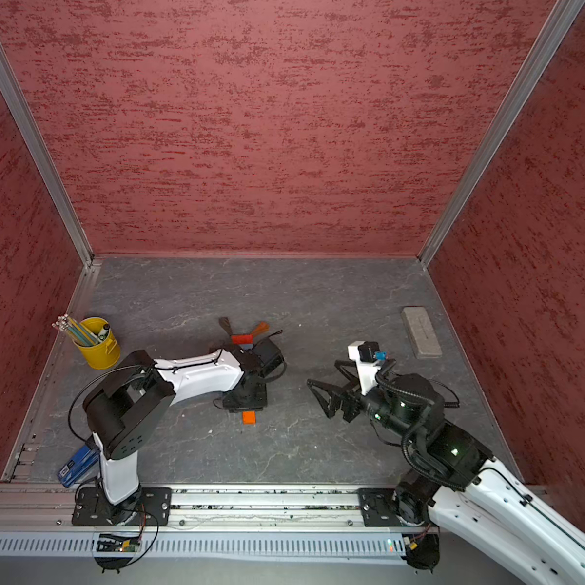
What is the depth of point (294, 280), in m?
1.18
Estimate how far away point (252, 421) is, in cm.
86.4
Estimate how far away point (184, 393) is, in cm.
53.7
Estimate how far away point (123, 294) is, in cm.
113.1
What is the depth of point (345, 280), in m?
1.18
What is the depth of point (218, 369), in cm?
59.7
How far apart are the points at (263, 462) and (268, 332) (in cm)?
35.6
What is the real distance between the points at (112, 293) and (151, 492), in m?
0.61
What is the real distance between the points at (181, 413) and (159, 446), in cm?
9.0
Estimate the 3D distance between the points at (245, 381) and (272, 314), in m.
0.44
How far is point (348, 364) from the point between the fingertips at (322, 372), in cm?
5.6
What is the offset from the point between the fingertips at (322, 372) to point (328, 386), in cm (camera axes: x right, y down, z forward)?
-0.8, 0.7, -7.7
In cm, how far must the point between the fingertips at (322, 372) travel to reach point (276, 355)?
10.3
